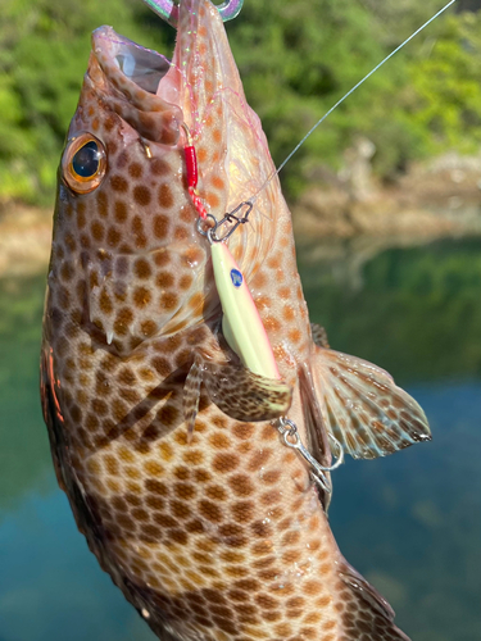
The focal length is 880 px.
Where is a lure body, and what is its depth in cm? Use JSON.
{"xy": [241, 316], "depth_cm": 30.5}
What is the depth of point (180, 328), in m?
0.339
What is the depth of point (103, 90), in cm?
33.5
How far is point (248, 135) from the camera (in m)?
0.346
